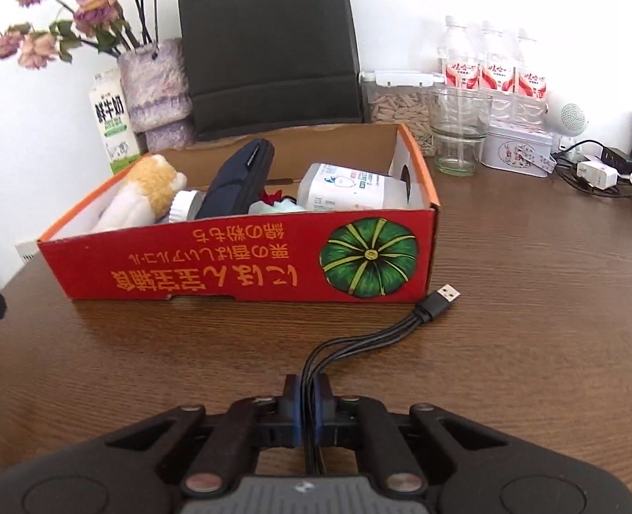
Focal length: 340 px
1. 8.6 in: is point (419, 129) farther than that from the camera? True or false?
true
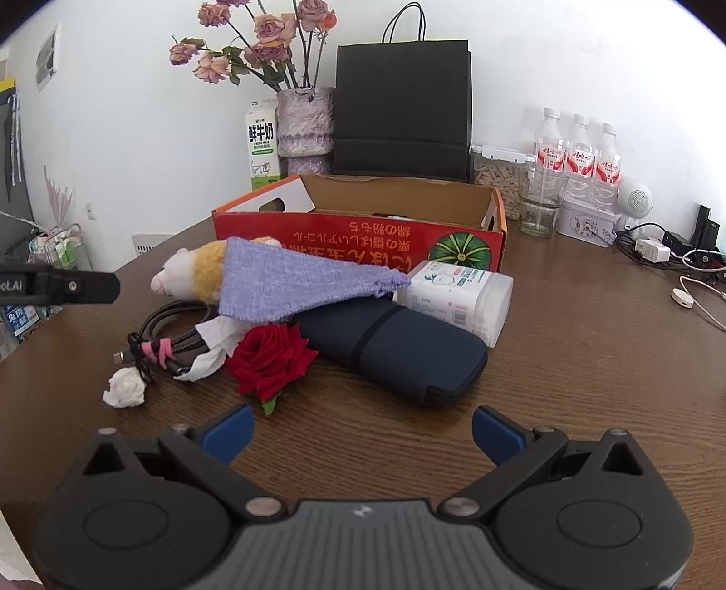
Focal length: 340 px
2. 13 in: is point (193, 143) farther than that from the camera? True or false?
true
